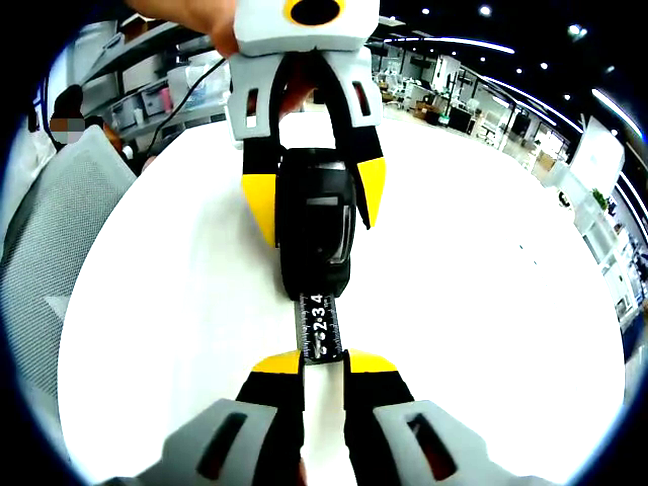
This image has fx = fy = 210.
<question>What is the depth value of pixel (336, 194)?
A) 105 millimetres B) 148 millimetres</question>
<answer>A)</answer>
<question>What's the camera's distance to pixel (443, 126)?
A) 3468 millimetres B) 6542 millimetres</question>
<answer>A)</answer>
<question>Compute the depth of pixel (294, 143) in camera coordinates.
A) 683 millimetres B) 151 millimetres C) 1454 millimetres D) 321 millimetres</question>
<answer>D)</answer>
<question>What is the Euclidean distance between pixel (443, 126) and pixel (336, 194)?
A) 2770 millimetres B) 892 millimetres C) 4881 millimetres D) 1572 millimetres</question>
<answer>C)</answer>
